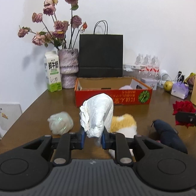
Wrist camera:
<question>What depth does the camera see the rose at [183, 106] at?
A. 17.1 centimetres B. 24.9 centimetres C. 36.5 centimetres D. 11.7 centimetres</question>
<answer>A. 17.1 centimetres</answer>
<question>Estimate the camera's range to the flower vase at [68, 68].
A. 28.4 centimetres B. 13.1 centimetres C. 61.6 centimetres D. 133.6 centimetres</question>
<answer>C. 61.6 centimetres</answer>
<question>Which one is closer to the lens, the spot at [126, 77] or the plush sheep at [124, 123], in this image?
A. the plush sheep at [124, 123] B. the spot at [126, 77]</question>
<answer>A. the plush sheep at [124, 123]</answer>
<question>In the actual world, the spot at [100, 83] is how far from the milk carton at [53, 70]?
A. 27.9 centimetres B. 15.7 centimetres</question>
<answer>A. 27.9 centimetres</answer>
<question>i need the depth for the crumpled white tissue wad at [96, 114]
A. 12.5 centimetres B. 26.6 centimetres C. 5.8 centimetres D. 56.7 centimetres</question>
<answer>A. 12.5 centimetres</answer>
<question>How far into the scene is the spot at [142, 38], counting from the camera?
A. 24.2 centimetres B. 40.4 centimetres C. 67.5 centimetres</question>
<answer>C. 67.5 centimetres</answer>
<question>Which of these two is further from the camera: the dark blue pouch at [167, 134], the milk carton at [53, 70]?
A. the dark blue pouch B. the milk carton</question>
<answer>B. the milk carton</answer>
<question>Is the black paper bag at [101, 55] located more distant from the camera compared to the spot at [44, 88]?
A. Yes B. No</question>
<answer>B. No</answer>
